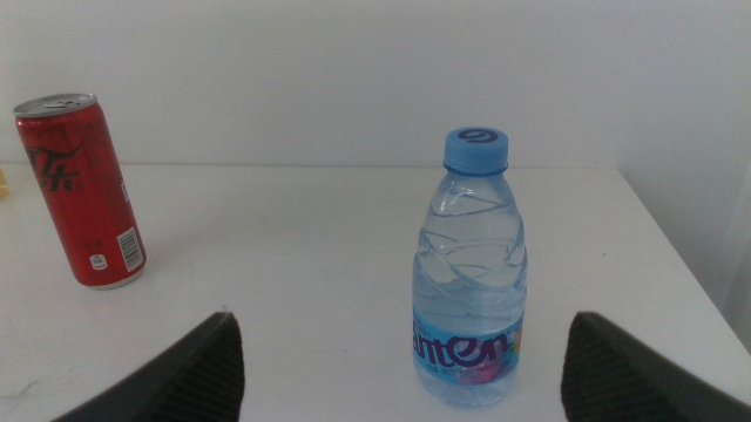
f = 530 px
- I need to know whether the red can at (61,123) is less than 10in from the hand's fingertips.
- No.
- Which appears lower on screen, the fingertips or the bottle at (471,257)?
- The fingertips.
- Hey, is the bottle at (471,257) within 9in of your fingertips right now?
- Yes.
